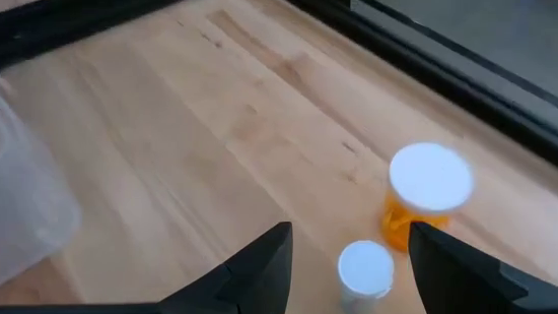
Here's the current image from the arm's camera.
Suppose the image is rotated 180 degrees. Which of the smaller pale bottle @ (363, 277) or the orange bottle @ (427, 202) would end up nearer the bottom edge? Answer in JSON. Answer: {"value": "the orange bottle"}
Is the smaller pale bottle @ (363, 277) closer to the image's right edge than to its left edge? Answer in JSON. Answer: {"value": "yes"}
